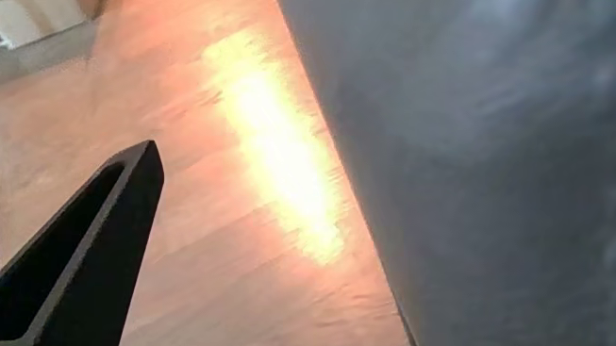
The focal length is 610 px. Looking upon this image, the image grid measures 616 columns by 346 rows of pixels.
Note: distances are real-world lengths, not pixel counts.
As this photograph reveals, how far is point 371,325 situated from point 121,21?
1.34 metres

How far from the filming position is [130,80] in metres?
1.59

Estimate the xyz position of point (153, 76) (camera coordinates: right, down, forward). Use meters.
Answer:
(-0.392, -0.246, 1.571)

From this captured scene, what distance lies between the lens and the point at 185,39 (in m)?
1.65

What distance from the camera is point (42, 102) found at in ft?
5.46

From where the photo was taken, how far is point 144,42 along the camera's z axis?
170.0 centimetres

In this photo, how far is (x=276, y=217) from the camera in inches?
43.36

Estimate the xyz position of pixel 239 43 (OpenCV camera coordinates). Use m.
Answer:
(-0.171, -0.328, 1.548)

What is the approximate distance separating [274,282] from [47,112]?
0.94 metres

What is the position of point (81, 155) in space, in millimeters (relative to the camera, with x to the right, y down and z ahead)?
(-523, -41, 1434)

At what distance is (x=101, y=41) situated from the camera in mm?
1791

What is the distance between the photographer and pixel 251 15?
1.63m

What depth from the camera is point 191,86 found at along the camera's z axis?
1.48m

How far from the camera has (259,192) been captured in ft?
3.80
